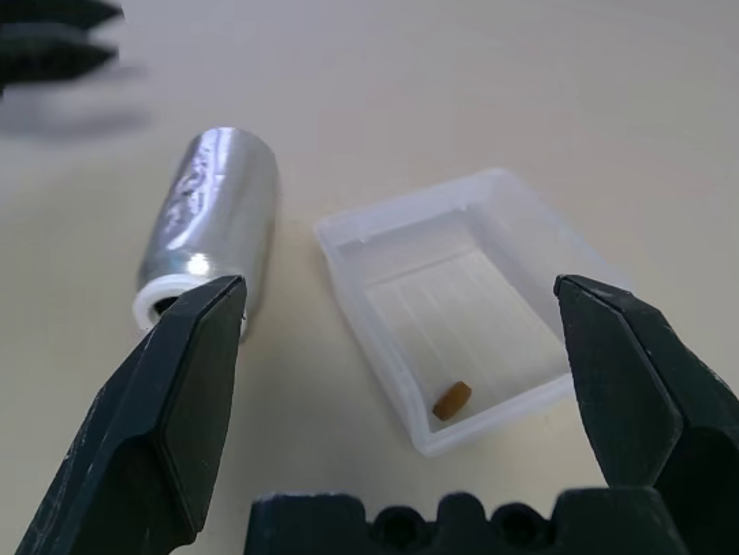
In the depth comparison of the spot at (370,45) and the spot at (635,397), the closer one is the spot at (635,397).
The spot at (100,293) lies at roughly eleven inches from the camera.
The distance from the camera to the spot at (30,376) is ten inches.
As the crow flies, the spot at (100,293) to the spot at (403,134) is nine inches.
From the viewpoint of this photo, the spot at (332,179) is fourteen inches away.
